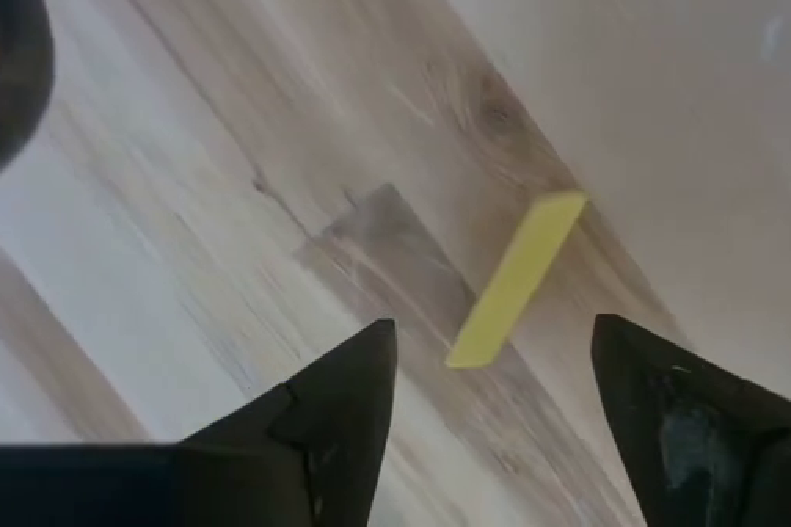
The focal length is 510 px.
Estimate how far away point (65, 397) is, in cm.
18.9
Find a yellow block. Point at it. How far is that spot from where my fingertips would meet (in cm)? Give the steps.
Where the fingertips would meet: pixel (500, 338), depth ≈ 11.0 cm
Yellow block: pixel (550, 220), depth ≈ 14.2 cm
Ahead = object depth - fingertip depth = 14.2 - 11.0 = 3.2 cm
Right of the fingertips ≈ 1.7 cm
Down from the fingertips ≈ -2.7 cm
Distance = √(ahead² + right² + down²) = √(3.2² + 1.7² + (-2.7)²) = 4.5 cm
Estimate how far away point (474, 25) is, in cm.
14.1
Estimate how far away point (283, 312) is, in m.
0.167
